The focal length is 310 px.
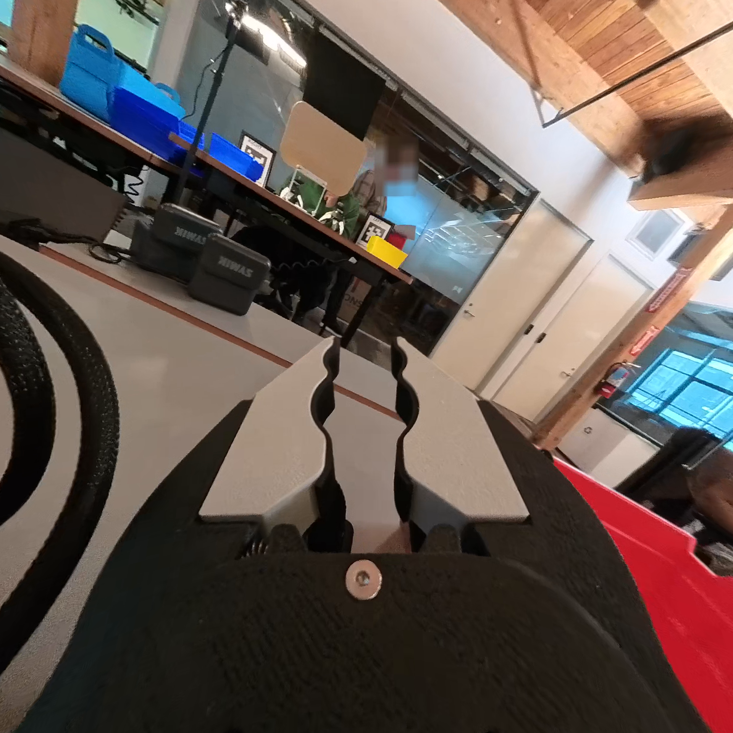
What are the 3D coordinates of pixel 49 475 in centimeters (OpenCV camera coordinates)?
(-14.7, 5.0, 14.2)

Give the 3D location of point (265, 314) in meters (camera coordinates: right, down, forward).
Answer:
(-0.158, -0.082, 0.482)

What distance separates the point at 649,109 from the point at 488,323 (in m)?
2.542

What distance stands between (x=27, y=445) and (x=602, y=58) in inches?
181.98

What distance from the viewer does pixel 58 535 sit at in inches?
2.51

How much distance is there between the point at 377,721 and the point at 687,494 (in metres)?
1.985

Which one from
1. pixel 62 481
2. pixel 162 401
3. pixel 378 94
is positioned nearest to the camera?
pixel 62 481

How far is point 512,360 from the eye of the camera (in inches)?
169.72

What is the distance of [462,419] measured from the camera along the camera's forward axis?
0.088m

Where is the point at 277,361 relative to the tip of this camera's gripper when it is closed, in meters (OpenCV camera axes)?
(-0.105, 0.007, 0.209)

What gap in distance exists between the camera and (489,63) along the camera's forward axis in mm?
3011

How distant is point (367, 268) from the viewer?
5.162 feet

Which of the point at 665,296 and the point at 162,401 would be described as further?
the point at 665,296

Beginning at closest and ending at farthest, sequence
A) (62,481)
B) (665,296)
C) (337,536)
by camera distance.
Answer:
(62,481) < (337,536) < (665,296)

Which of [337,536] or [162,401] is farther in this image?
[162,401]

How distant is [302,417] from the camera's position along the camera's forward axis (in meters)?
0.089

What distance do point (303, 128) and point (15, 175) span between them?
4.027 ft

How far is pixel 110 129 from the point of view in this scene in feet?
4.060

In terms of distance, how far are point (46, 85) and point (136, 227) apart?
7.104 ft

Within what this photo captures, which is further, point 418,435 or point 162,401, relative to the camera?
point 162,401

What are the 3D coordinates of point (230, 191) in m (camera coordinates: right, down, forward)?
(-0.614, -0.788, 1.387)

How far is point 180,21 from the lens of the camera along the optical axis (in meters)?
2.733

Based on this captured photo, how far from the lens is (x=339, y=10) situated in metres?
2.777

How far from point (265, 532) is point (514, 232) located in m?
4.303

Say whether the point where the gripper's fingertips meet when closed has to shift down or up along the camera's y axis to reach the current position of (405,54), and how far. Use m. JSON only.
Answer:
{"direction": "up", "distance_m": 2.963}

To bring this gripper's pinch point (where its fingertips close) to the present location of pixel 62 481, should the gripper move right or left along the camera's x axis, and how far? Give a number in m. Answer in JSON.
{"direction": "left", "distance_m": 0.141}

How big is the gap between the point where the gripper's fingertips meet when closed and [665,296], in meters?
3.797
